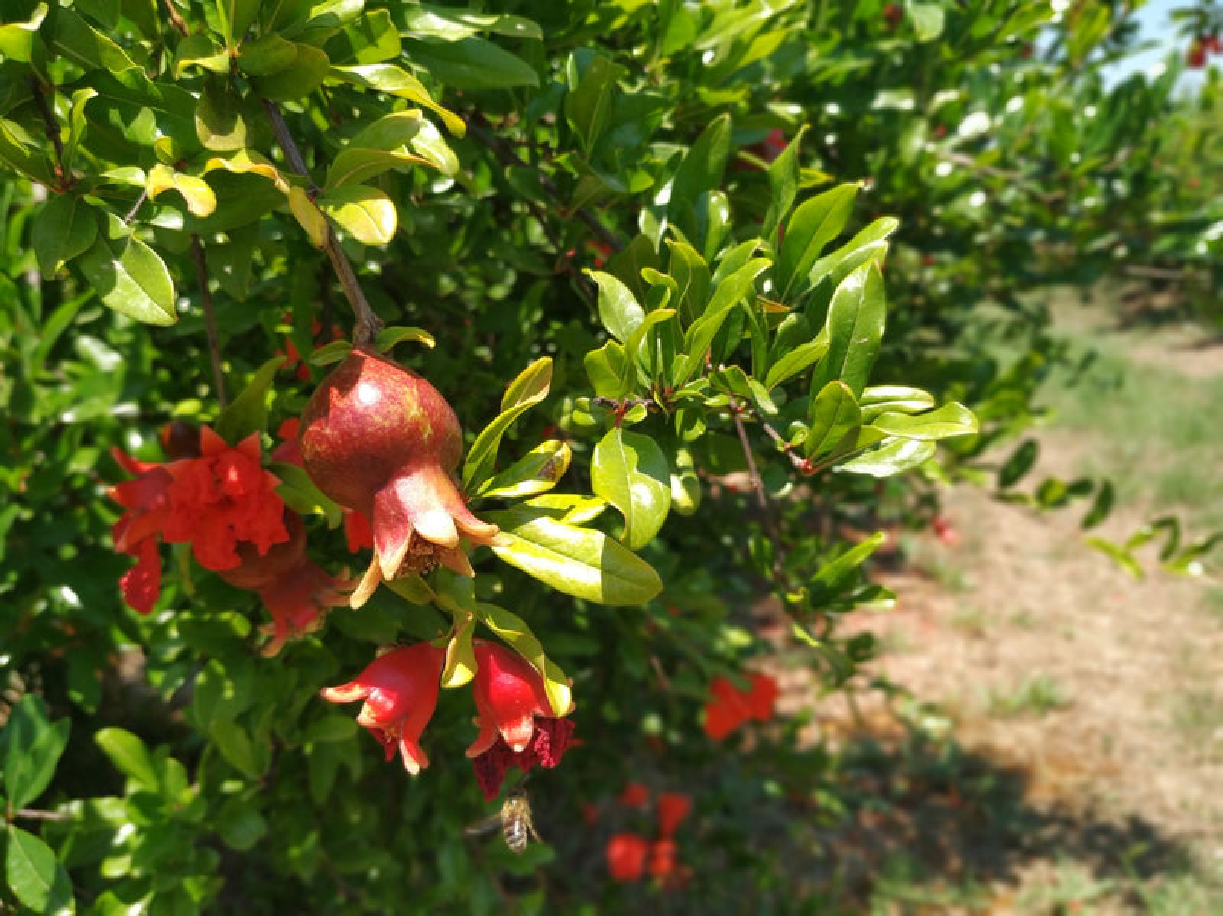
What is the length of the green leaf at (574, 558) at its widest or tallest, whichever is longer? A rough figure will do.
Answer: Maybe 51 mm.
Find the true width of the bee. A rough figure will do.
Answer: 20 mm or so.
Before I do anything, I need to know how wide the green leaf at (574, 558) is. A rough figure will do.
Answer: Around 19 mm, I'd say.
